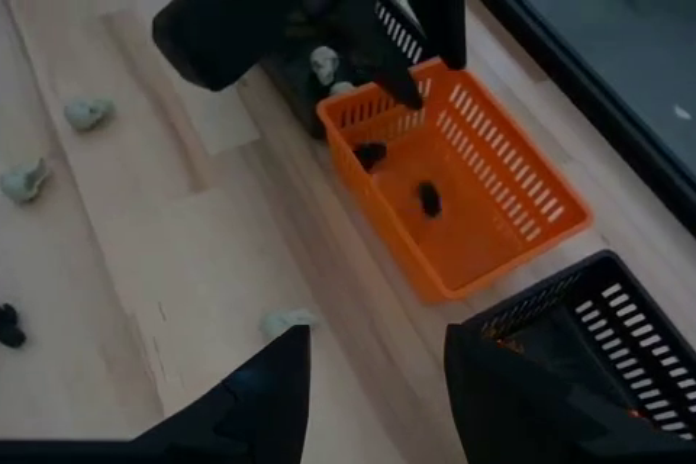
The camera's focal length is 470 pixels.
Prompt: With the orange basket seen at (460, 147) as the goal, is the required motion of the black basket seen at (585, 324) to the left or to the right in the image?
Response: Left

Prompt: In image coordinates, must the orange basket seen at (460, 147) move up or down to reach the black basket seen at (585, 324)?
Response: Down

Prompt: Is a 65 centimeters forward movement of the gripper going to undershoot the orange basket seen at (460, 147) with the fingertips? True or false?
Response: False

